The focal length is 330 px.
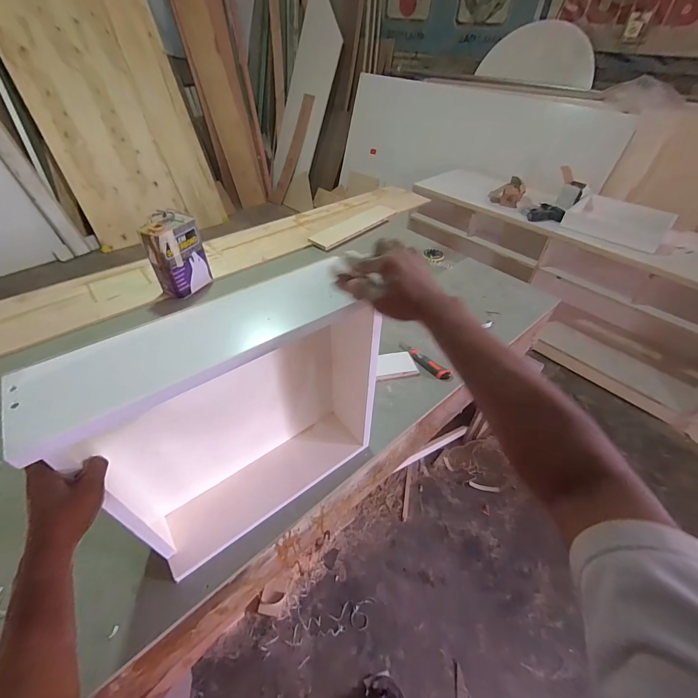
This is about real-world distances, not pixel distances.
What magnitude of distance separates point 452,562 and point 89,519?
143.5 centimetres

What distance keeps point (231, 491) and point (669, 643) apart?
2.335ft

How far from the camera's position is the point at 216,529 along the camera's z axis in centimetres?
68.4

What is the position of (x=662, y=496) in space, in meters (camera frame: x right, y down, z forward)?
(1.522, 0.716, 1.618)

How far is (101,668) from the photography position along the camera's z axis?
53.0cm

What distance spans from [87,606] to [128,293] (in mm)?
991

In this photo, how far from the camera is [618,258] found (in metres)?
1.779

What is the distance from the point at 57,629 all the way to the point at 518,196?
2.550 meters

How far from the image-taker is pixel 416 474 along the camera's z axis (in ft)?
5.372

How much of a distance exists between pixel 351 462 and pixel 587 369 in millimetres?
2287

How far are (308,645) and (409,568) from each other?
0.457m

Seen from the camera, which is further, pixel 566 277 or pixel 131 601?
pixel 566 277

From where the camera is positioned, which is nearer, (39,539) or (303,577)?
(39,539)

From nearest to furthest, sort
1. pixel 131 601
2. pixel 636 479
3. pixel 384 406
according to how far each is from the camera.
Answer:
pixel 636 479 → pixel 131 601 → pixel 384 406

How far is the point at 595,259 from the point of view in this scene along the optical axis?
185.2 cm

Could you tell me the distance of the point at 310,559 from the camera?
1.363 m

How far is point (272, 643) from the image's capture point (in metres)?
1.186

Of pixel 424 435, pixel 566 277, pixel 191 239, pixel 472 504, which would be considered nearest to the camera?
pixel 424 435

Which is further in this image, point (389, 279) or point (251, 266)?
point (251, 266)

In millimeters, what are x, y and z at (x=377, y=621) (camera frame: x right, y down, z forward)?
(105, 1009, 1234)

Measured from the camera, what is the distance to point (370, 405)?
2.251 feet

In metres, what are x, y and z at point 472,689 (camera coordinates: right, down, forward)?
(0.421, 1.163, 1.137)

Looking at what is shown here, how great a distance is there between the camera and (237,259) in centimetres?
143.3
